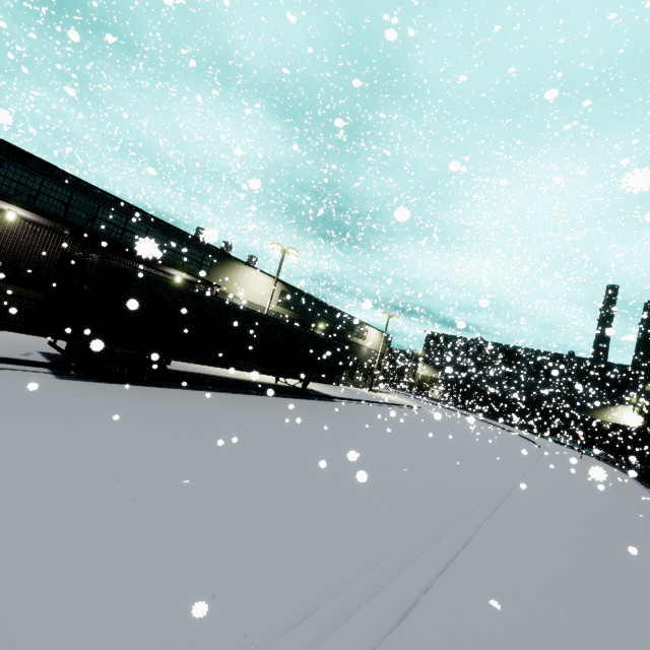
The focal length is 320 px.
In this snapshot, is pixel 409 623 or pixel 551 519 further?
pixel 551 519

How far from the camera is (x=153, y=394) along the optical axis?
1081 centimetres

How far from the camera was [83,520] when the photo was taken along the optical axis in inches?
157

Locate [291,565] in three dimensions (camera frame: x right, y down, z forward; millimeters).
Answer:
(-427, 3109, 4207)

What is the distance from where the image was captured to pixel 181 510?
4.74m

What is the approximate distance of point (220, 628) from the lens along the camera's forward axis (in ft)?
10.0

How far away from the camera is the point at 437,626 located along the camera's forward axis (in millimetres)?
3475

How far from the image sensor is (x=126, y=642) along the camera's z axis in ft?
8.83

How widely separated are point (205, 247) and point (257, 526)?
2095cm

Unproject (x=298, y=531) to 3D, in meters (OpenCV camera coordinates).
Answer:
(-0.42, 3.20, 5.04)

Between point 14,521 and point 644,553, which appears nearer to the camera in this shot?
point 14,521

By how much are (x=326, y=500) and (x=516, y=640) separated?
352 cm

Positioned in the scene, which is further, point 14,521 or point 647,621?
point 647,621

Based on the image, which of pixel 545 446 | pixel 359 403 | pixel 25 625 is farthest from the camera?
pixel 545 446

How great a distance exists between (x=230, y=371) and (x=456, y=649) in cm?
584

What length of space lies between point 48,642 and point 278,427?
28.4ft

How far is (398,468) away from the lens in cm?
1010

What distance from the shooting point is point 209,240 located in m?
3.52

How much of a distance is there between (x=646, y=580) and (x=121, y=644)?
8.87m

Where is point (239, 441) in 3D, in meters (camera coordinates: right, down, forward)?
(-2.25, 3.05, 8.52)

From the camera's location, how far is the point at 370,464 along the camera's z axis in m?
9.68

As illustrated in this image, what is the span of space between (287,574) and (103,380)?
9428mm

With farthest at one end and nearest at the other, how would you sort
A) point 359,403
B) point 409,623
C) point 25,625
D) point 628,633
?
point 359,403 → point 628,633 → point 409,623 → point 25,625
